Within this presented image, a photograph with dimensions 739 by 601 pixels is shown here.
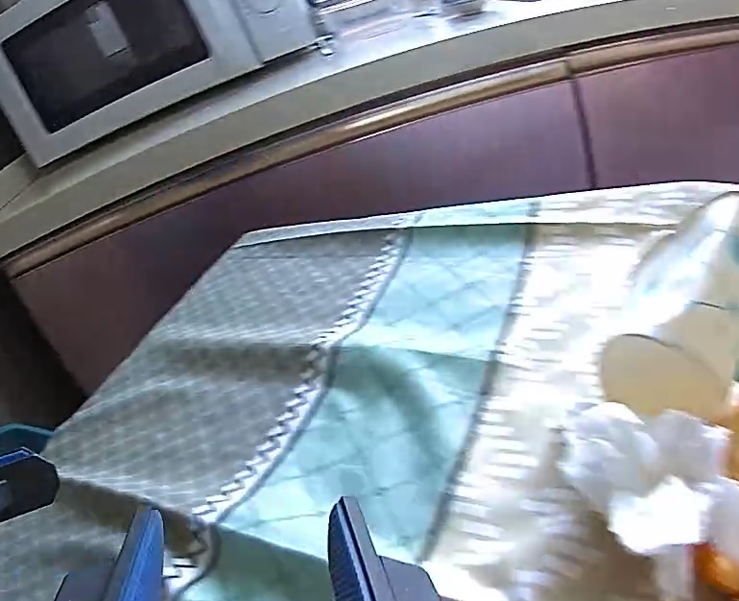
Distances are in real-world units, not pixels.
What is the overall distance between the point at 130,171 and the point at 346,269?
0.345 m

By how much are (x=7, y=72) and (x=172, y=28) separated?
258 mm

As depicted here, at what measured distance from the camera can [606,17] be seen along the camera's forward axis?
1.916 ft

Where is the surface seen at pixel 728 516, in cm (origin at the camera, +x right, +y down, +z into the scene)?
(10.1, 5.2, 13.0)

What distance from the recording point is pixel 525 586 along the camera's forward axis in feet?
0.563

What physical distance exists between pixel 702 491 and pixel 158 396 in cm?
29.2

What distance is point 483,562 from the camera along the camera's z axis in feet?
0.617

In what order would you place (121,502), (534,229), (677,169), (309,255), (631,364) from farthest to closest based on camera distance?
(677,169) > (309,255) > (534,229) > (121,502) > (631,364)

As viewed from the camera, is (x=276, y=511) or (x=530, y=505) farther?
(x=276, y=511)

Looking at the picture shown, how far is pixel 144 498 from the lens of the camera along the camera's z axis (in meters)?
0.248

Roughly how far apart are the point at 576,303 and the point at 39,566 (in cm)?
30.3

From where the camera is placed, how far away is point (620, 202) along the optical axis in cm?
35.4

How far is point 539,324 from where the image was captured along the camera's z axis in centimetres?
29.0

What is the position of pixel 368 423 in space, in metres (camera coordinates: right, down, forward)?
(0.000, 0.056, 0.266)

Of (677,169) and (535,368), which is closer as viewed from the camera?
(535,368)

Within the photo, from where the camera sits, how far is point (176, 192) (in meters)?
0.624

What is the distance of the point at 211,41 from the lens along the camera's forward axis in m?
0.715

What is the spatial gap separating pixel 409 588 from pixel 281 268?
13.79 inches

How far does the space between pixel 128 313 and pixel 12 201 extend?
0.251 meters

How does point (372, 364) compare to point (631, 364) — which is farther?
point (372, 364)

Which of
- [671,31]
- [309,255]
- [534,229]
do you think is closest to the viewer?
[534,229]

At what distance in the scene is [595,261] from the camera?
0.322 meters

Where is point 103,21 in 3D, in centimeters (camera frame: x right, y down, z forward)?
(-34.2, -40.0, 69.2)
